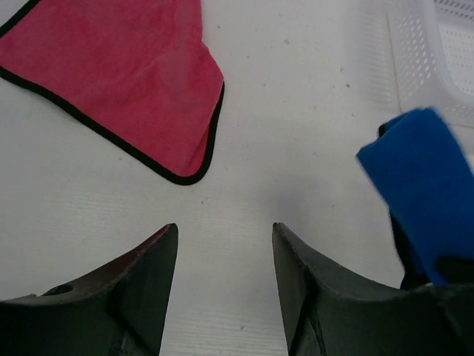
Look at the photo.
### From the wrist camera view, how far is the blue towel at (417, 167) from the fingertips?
My estimate: 14.2 centimetres.

